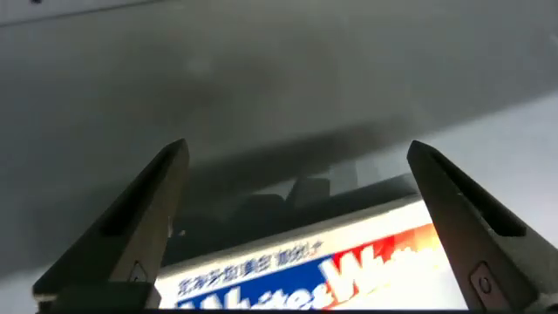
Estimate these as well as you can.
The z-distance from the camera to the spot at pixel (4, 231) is 0.15m.
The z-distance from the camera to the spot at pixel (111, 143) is 0.16m.
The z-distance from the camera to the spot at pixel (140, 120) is 0.16m.
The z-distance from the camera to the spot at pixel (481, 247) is 0.08m.
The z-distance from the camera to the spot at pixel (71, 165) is 0.16m.
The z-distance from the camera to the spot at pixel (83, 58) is 0.17m.
